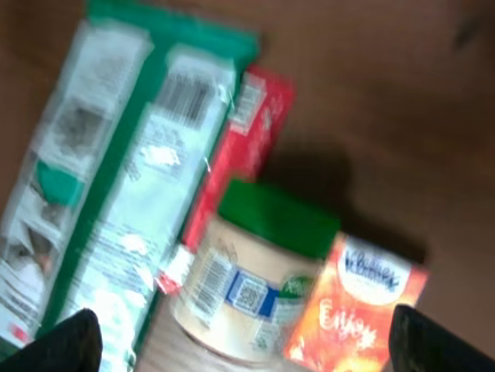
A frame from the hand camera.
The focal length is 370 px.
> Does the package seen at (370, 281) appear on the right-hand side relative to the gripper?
yes
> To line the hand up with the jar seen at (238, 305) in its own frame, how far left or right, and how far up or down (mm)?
left 1, then down 45
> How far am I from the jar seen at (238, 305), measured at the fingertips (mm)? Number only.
82
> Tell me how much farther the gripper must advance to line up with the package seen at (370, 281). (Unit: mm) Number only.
87
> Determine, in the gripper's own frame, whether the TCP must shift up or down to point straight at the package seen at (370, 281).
down
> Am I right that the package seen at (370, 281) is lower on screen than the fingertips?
no
